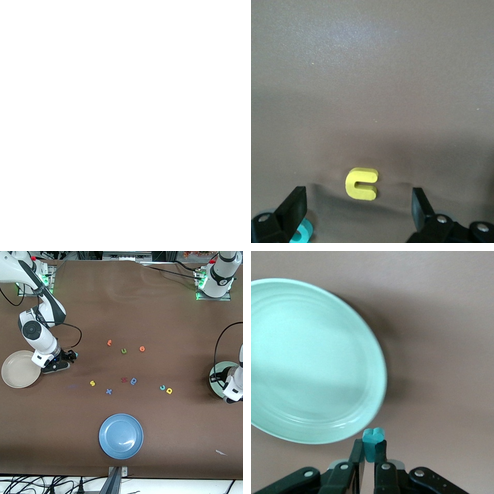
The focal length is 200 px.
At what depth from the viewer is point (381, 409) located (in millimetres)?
266

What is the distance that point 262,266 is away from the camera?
20.3 centimetres

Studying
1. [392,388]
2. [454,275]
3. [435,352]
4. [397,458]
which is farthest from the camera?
[397,458]

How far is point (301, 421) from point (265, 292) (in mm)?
162

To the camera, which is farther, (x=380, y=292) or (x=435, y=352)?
(x=435, y=352)

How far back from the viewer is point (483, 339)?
0.705 ft

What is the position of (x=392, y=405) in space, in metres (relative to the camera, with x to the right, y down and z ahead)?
(0.026, 0.043, 0.261)

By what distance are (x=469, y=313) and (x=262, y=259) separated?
214 millimetres

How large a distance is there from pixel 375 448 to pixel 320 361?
0.131 meters

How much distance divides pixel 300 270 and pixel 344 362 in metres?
0.104

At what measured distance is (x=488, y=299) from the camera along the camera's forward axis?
197 millimetres

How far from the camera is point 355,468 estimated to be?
0.410 ft

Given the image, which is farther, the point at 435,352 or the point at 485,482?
the point at 485,482

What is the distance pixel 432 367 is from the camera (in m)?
0.234

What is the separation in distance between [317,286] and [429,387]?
0.556 feet

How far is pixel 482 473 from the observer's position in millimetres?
305

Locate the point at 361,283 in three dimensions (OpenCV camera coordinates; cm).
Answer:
(-1.1, -8.9, 20.2)

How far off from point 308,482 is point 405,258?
0.197m

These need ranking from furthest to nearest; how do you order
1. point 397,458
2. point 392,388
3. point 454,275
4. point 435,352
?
point 397,458, point 392,388, point 435,352, point 454,275

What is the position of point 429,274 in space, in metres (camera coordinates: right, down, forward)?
(0.056, -0.095, 0.193)

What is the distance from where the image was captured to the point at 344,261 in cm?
19.5

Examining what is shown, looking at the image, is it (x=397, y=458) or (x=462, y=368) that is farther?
(x=397, y=458)

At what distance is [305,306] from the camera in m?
0.210
